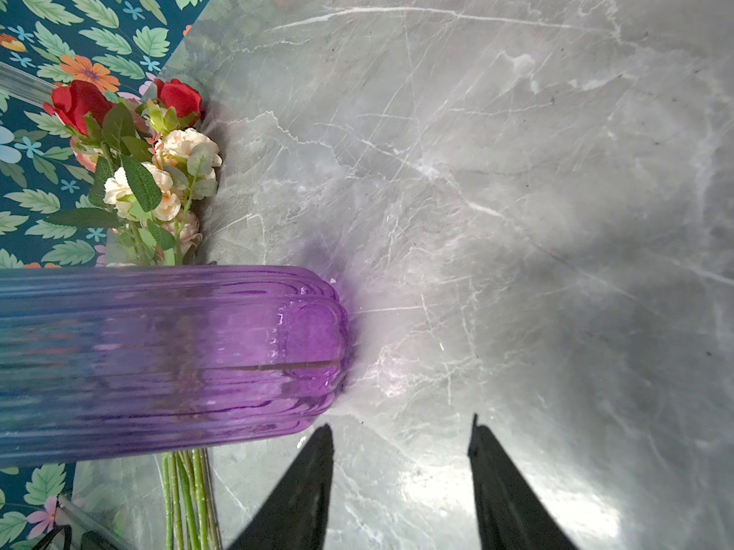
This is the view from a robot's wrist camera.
I want to know how far the vase at pixel 129,363 is from the camera. [m] 0.163 m
Estimate how far from the lens the spot at pixel 149,140 is. [m] 0.378 m
Pick the nearer of the spot at pixel 570,274 and the spot at pixel 487,443. the spot at pixel 487,443
I want to know how far the spot at pixel 675,353 is from the camera. [m] 0.107 m
